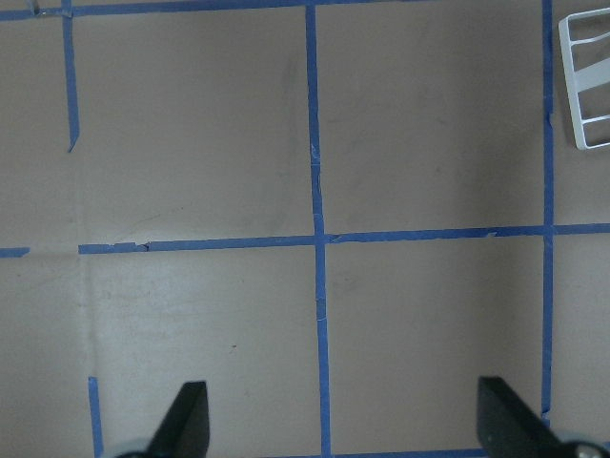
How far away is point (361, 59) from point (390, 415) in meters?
0.372

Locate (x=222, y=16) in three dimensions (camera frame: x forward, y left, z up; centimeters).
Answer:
(43.8, 8.4, 21.0)

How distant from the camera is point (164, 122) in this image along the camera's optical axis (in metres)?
0.447

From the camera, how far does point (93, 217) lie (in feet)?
1.494

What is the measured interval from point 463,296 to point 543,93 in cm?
22.0

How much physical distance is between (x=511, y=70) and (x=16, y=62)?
1.627ft

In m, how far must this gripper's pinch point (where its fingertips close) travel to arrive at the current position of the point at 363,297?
0.307

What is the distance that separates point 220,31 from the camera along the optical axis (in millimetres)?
439

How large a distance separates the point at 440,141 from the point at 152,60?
0.984ft

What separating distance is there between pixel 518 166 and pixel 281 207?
0.245 metres

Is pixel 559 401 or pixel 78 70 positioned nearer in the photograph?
pixel 78 70

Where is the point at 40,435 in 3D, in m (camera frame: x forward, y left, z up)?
(0.475, 0.288, -0.223)

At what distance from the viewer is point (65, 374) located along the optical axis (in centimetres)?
47.0

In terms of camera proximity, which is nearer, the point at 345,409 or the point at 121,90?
the point at 121,90

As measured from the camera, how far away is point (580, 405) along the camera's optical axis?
0.474m

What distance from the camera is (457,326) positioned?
466 mm

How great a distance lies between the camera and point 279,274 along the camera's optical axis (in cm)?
46.1

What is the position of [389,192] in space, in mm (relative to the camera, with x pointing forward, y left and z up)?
(454, -84, 38)

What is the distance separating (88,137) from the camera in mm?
448

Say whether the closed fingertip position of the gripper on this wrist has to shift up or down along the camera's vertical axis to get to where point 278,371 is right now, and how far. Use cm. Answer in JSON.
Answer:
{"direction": "down", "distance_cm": 9.3}

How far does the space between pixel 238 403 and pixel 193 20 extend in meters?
0.395

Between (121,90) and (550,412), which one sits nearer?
(121,90)

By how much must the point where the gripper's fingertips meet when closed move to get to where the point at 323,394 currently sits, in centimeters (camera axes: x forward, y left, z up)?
(31.2, -0.6, -11.8)

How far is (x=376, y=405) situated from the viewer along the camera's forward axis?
0.474 metres

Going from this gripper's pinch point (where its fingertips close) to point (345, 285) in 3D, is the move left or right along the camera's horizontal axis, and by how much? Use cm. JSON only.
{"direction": "right", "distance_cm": 2.8}
